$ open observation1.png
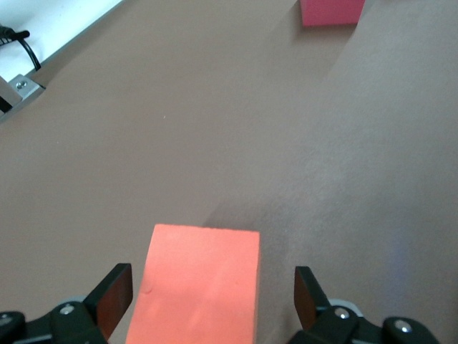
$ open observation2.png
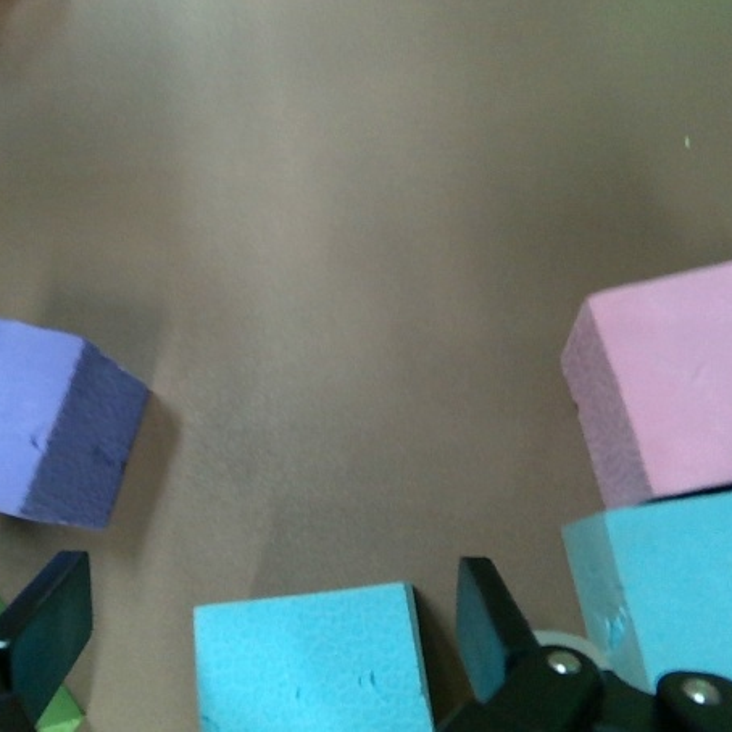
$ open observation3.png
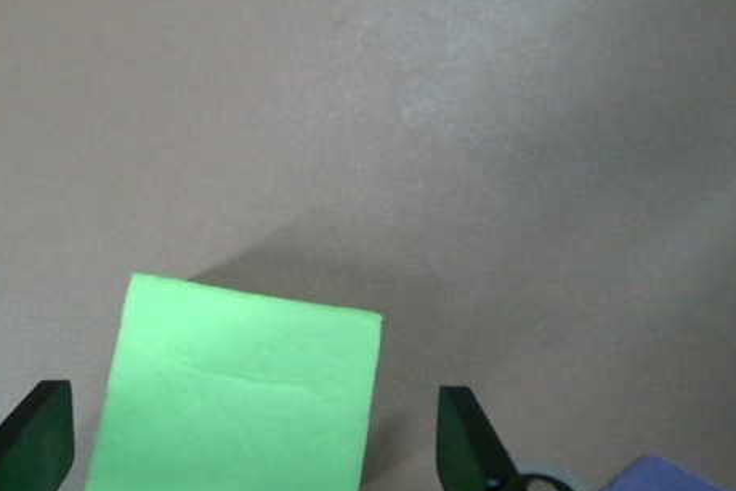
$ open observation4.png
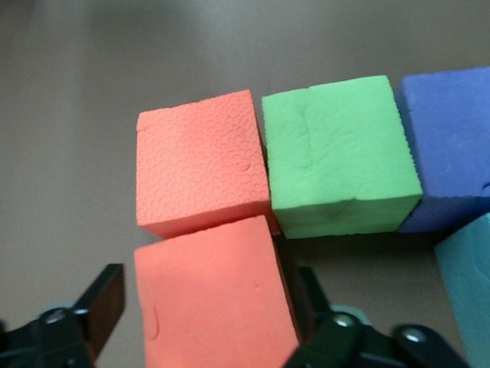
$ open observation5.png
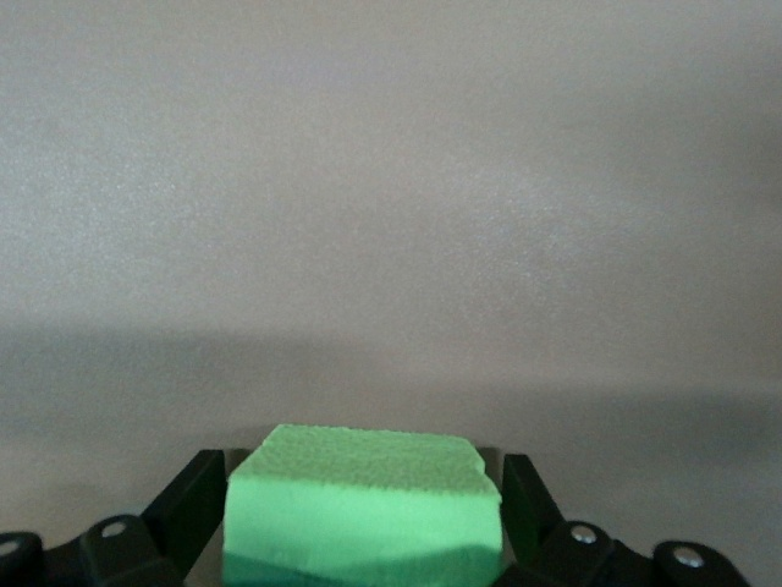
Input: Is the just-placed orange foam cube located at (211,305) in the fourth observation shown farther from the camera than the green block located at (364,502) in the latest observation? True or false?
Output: true
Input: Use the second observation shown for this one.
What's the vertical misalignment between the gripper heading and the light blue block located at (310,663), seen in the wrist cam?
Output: down by 16 mm
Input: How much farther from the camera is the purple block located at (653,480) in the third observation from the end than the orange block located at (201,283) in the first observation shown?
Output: 44 mm
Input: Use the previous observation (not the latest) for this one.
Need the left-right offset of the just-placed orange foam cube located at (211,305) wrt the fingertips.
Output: right by 3 mm
